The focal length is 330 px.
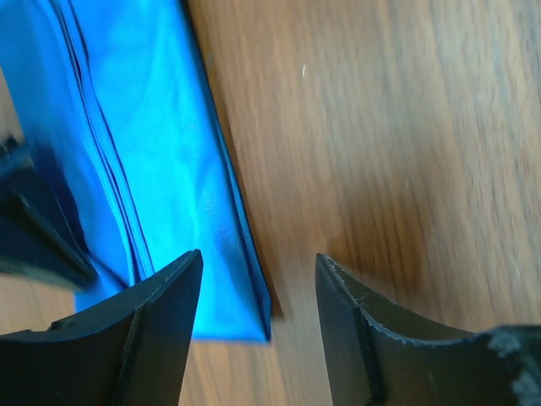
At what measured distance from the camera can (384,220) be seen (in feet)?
0.466

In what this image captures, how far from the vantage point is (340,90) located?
5.60 inches

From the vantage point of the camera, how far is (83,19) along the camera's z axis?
195mm

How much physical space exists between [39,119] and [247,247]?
0.181 meters

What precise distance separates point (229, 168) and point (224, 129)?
0.020 m

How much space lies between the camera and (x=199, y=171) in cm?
17.8

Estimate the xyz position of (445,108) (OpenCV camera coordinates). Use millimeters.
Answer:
(65, -37, 126)

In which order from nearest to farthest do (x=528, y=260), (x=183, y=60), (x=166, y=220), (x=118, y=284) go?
1. (x=528, y=260)
2. (x=183, y=60)
3. (x=166, y=220)
4. (x=118, y=284)

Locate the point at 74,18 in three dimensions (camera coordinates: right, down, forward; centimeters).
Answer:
(-12.2, -11.4, 19.8)

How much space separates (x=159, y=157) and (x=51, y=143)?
0.324 ft

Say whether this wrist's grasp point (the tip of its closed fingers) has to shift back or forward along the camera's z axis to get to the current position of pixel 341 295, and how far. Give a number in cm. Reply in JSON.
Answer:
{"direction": "back", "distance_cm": 5.4}

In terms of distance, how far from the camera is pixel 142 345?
8.0 centimetres

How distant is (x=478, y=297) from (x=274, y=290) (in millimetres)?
92

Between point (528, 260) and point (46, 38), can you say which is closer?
point (528, 260)

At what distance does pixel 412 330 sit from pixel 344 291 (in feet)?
0.103

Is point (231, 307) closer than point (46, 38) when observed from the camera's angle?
Yes

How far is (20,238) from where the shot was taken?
0.630 ft

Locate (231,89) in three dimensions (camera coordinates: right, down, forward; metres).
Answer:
(-0.023, -0.058, 0.165)

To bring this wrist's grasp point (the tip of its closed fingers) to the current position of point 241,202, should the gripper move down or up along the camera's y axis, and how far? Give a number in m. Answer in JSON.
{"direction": "up", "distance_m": 0.026}

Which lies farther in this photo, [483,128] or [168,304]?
[483,128]

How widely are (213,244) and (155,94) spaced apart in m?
0.089

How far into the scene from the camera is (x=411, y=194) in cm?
13.6

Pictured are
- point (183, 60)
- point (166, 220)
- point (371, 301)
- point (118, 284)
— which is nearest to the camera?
point (371, 301)

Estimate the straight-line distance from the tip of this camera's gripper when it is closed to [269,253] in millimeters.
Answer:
22

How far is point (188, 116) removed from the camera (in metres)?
0.174

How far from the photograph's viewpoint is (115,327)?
6.8 cm

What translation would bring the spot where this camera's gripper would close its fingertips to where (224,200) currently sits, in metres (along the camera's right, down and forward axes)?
(-0.019, -0.027, 0.025)
